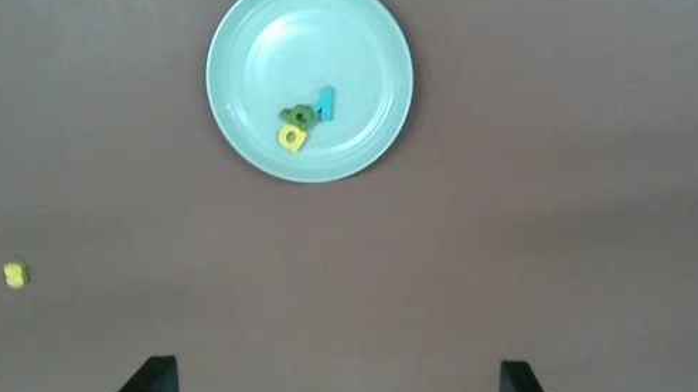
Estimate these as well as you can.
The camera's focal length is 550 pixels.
To center the plate seen at column 306, row 33 on the gripper's axis, what sideways and vertical motion is required? Tell me briefly.
Answer: You'd go 57 millimeters to the left and 152 millimeters up.
Give me the range from the camera to the plate seen at column 306, row 33. Tell me briefly.
Answer: Approximately 532 millimeters.
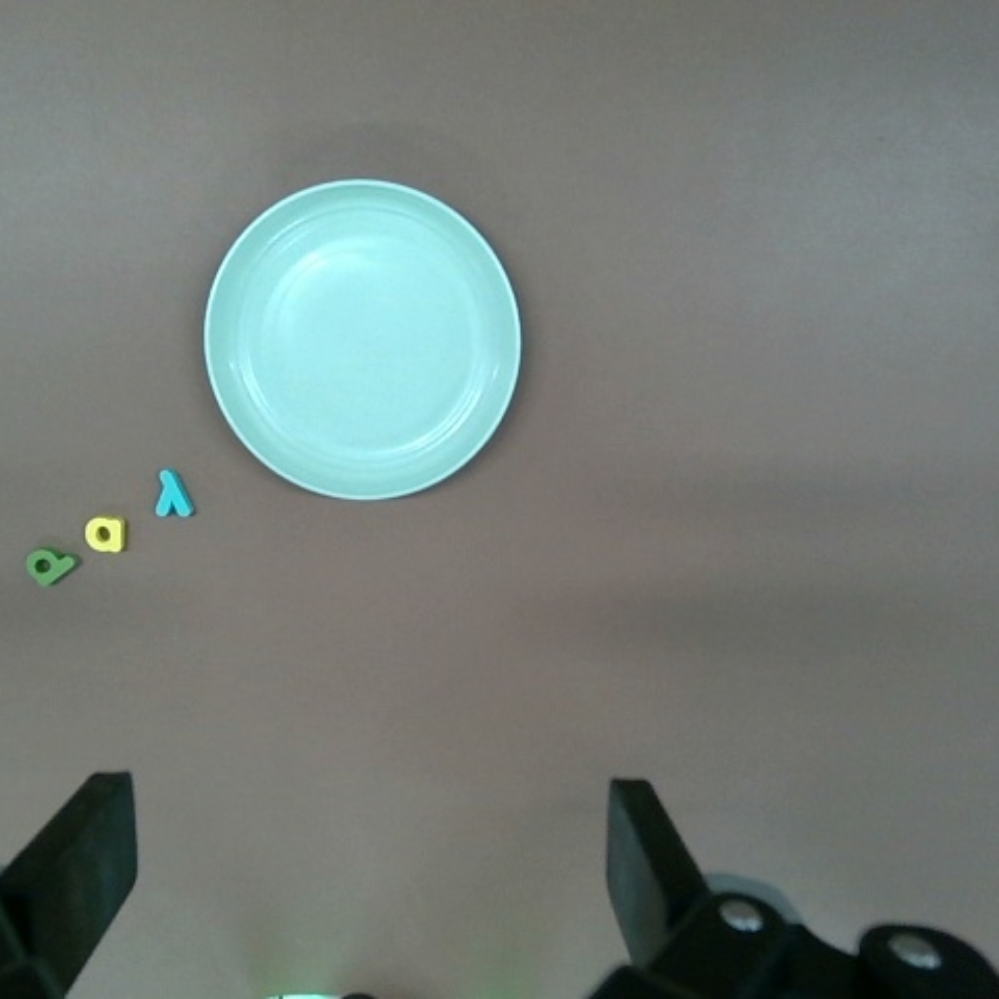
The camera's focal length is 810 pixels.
To center the blue plate seen at column 365, row 313 on the gripper's axis, what sideways and vertical motion is required? Tell me briefly.
Answer: You'd go 28 millimeters to the left and 139 millimeters up.
Give me the range from the camera to the blue plate seen at column 365, row 313. Tell me briefly.
Answer: Approximately 519 millimeters.
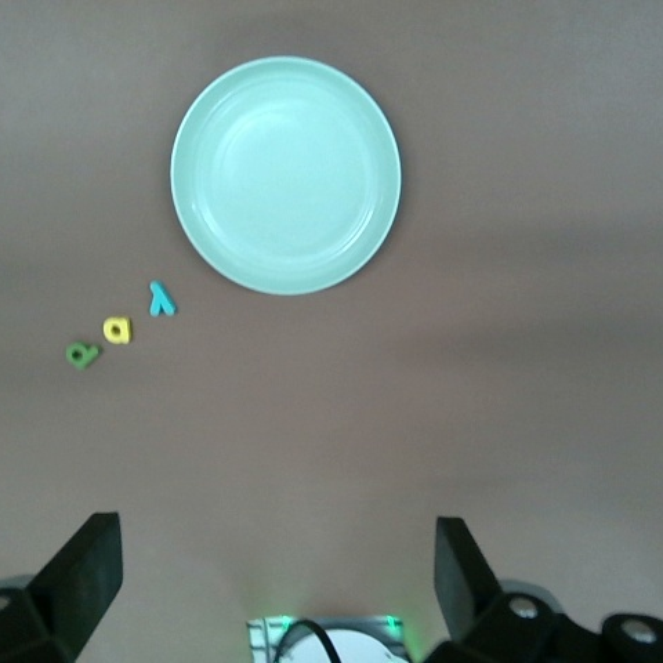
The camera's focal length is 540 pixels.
Give me the range from the camera to the plate seen at column 285, row 162. Tell me briefly.
Answer: Approximately 472 millimeters.
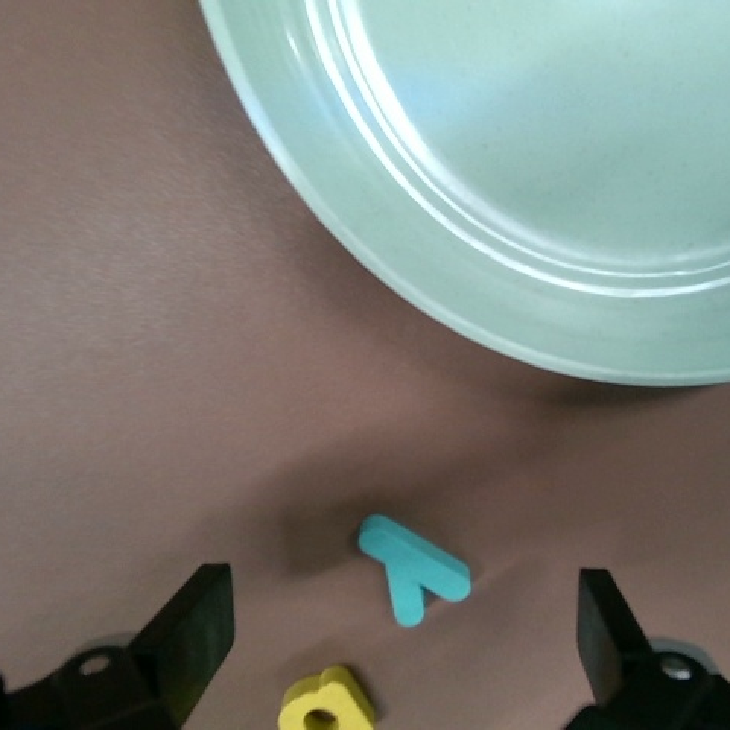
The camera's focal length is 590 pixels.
Give me the range from the camera to the plate seen at column 647, row 190. Tell me briefly.
Answer: Approximately 142 millimeters.
